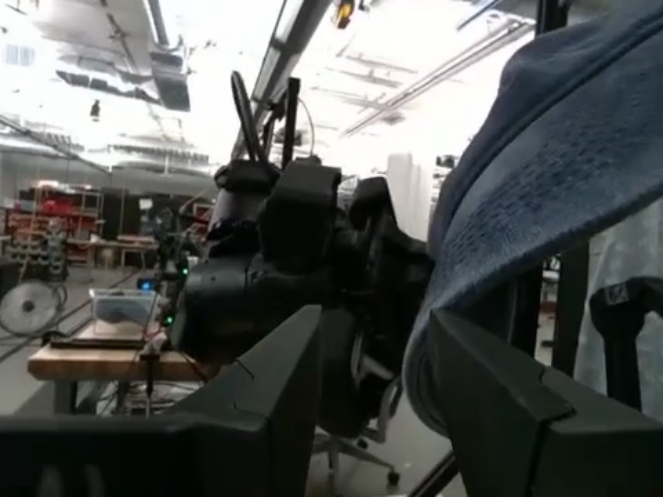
The z-distance from the camera to the spot at (100, 224) is 528 centimeters.
The depth of the spot at (350, 294) is 27 centimeters.
From the camera's viewpoint, the closer of the spot at (377, 272) and the spot at (462, 425) is the spot at (462, 425).
The range from the camera to the spot at (654, 293) is 73 centimeters.
From the viewpoint of this photo, the spot at (379, 461) is 237 centimeters away.
From the spot at (654, 293) to the spot at (377, 272) it is 69 centimeters.
